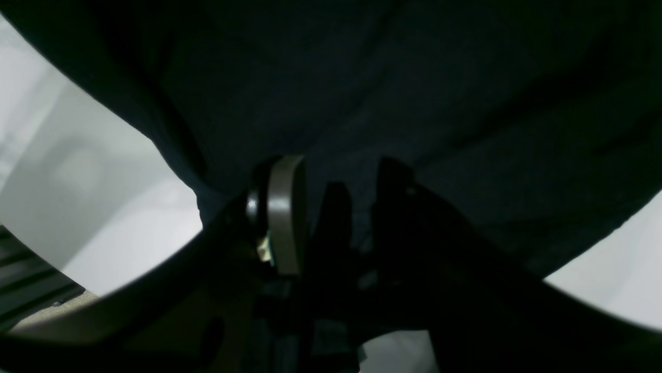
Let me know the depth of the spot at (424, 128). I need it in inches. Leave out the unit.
8.1
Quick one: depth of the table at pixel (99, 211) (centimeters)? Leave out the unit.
23.9
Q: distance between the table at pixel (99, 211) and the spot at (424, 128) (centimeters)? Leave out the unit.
25.9
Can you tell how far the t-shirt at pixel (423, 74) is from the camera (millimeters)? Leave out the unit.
201
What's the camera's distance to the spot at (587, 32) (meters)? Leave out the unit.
0.182
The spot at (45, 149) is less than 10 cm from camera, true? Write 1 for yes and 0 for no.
0
